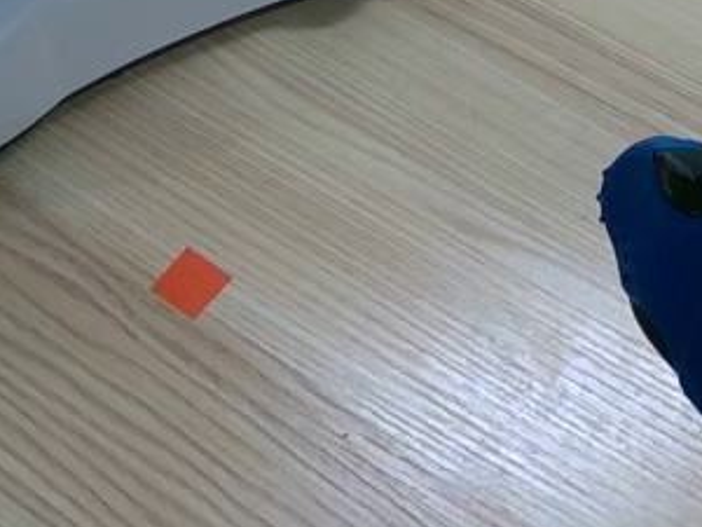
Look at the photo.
Which is further off, the spot at pixel x=62, y=22 or the spot at pixel x=546, y=1?
The spot at pixel x=546, y=1.

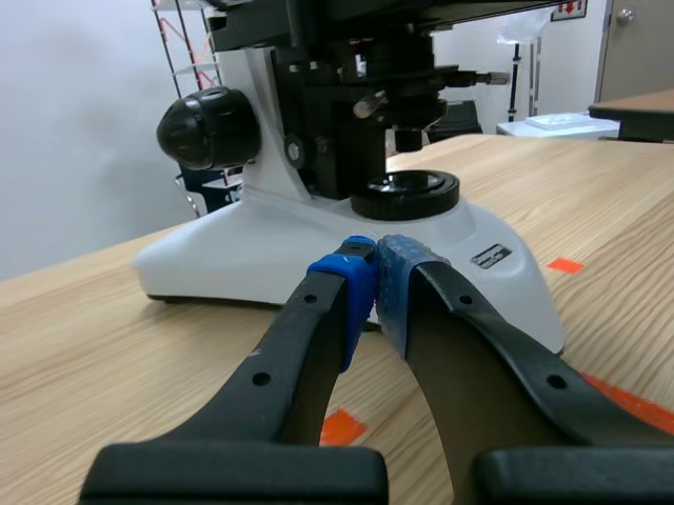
Which is further off, the spot at pixel x=189, y=348 or the spot at pixel x=145, y=195?
The spot at pixel x=145, y=195.

